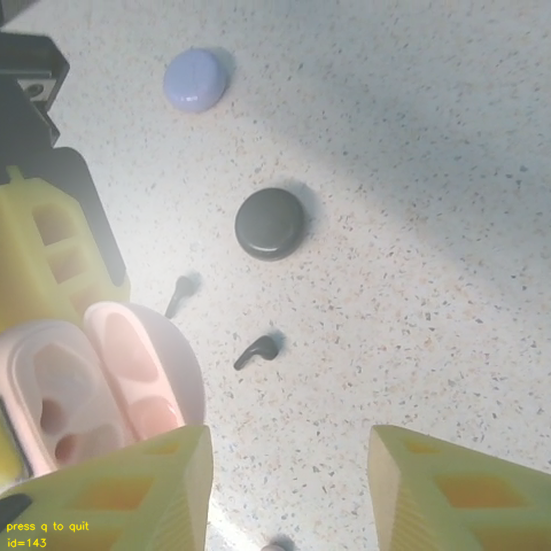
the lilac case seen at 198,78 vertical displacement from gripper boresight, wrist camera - Up 0.060 m
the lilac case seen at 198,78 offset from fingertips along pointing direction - 0.293 m
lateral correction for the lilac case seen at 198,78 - Left 0.065 m
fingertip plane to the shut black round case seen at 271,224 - 0.206 m
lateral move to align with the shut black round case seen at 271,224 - Left 0.010 m
